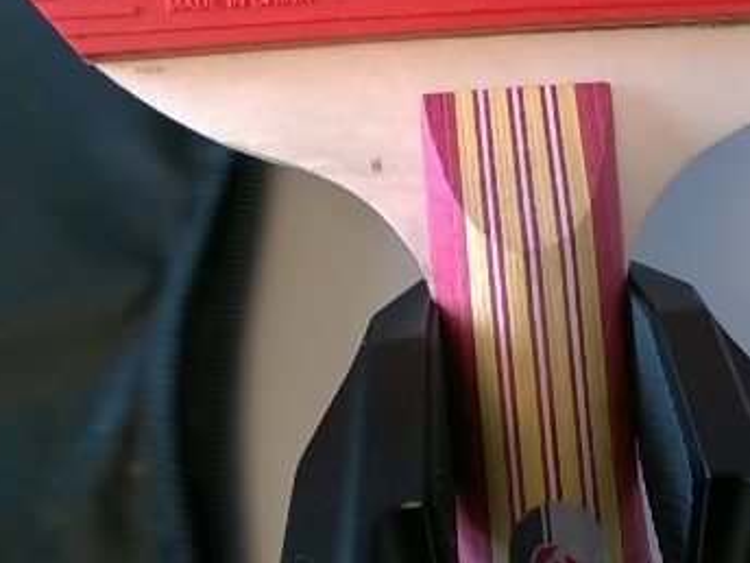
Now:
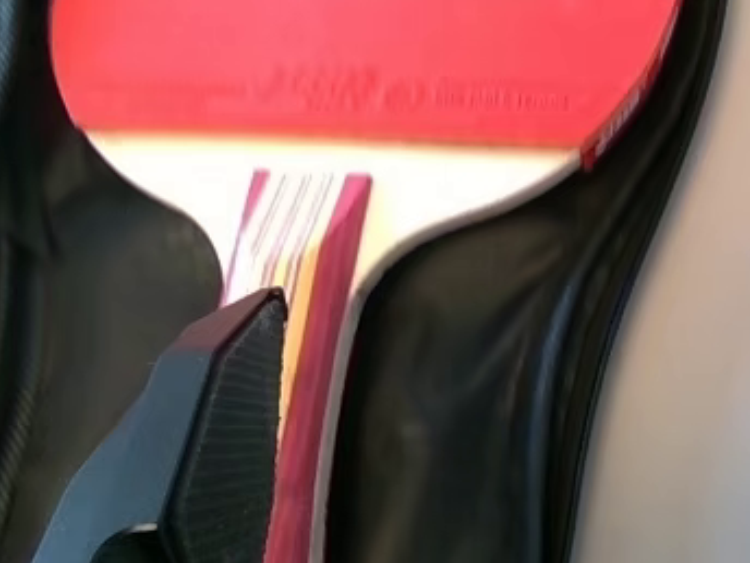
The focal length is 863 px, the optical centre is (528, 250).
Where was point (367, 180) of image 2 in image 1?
moved
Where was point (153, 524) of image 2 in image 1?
on the gripper
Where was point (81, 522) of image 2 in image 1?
on the gripper
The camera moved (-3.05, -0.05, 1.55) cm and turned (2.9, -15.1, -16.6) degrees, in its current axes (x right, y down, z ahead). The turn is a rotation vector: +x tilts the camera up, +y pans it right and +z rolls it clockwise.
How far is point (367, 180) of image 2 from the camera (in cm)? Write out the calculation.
In image 1: it moved, so can't triangulate
Depth ~ 17.8 cm
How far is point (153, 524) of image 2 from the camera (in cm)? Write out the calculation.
In image 1: it moves with the camera, so can't triangulate
Depth ~ 7.5 cm
